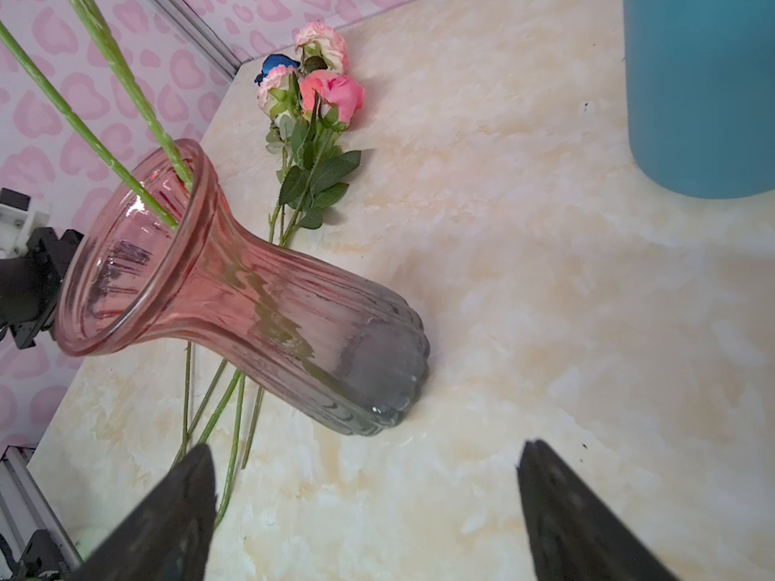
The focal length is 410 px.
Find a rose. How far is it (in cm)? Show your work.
Pixel: (317, 40)
Opposite edges: (293, 34), (347, 55)
Size in the image = sqrt((347 - 293)^2 + (55 - 34)^2) = 58 px
Physical size: about 7.5 cm
Depth = focal length * physical size / size in the image = 410 * 7.5 / 58 = 53.0 cm
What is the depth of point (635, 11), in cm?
19.2
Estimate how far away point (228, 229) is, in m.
0.184
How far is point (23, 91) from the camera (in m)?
0.622
